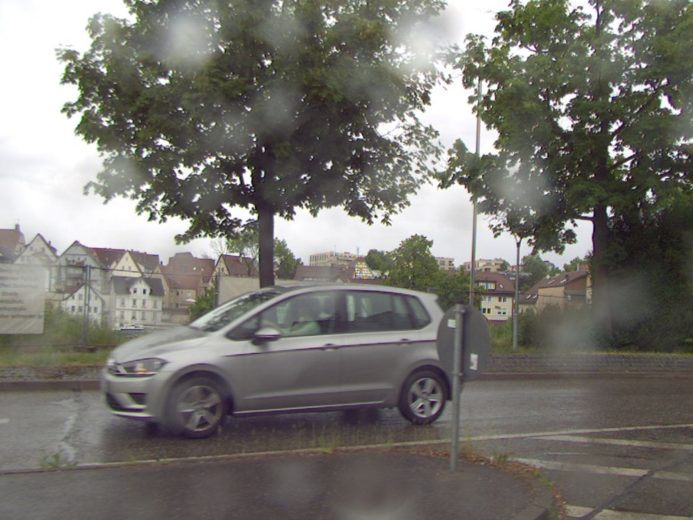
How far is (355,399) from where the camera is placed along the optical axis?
7.12m

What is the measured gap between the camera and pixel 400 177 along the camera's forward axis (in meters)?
11.8

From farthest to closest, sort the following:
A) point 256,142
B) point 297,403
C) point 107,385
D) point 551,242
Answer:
1. point 551,242
2. point 256,142
3. point 107,385
4. point 297,403

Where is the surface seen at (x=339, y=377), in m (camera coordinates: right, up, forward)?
(-0.08, -1.24, 7.08)

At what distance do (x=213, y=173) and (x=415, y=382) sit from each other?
5783mm

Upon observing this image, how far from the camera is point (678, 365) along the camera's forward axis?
1423cm

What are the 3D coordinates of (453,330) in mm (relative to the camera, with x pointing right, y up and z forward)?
(838, -543, 5235)

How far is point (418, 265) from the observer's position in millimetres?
76842

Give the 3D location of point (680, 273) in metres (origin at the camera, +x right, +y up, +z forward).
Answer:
(7.97, -0.32, 16.21)

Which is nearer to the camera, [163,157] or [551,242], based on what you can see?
[163,157]

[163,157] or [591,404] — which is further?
[163,157]

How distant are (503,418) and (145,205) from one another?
26.3 feet

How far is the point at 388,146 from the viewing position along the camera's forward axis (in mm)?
11765

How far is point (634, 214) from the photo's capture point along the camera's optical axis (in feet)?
60.1

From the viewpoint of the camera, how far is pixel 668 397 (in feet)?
34.5

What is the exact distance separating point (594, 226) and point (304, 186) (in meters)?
8.81

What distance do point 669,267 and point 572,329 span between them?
2650mm

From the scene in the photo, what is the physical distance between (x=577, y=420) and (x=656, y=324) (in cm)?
965

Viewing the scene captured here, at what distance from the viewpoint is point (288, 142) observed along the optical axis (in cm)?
1061

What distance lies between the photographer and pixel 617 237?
17335mm

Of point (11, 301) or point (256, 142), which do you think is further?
point (11, 301)

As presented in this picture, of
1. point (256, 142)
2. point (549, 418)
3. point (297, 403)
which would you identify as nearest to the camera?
point (297, 403)

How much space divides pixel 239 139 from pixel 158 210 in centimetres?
316
